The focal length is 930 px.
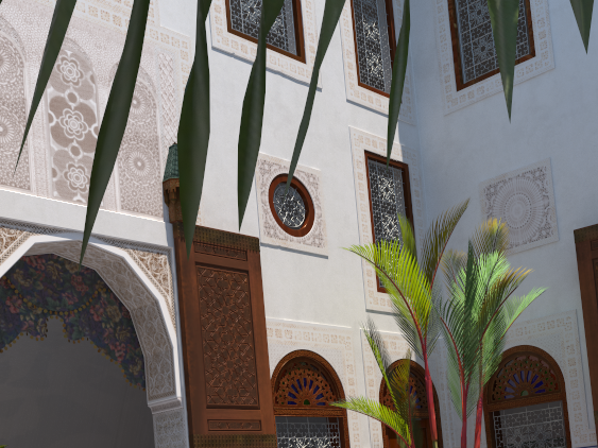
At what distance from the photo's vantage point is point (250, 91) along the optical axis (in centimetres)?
119

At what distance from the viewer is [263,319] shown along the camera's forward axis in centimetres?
531

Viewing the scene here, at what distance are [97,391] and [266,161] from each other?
2.54m

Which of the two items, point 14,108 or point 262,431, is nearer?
point 14,108

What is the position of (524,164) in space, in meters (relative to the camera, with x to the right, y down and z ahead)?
(1.49, -0.39, 6.29)

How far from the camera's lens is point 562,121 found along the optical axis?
20.1ft

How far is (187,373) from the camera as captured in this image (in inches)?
190

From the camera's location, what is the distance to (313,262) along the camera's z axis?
5.83 meters

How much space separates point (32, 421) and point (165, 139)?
2646 mm

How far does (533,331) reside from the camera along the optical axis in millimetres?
5993

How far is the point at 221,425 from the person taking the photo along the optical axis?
4.88 meters

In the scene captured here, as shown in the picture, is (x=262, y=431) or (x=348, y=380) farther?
(x=348, y=380)

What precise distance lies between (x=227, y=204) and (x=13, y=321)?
141 cm

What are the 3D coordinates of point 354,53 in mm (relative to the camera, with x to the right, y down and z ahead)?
(382, -1117, 6669)

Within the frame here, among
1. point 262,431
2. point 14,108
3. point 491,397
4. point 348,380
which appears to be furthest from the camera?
point 491,397

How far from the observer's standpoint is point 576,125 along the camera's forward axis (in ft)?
19.9

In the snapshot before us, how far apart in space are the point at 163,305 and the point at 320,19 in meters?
2.49

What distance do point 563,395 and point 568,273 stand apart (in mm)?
778

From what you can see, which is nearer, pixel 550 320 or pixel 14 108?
pixel 14 108

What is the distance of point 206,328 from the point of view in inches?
197

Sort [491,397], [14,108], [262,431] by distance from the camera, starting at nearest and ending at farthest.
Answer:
[14,108]
[262,431]
[491,397]

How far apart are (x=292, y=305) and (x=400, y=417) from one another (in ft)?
3.35

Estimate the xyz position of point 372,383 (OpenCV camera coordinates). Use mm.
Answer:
(465, 1009, 5904)
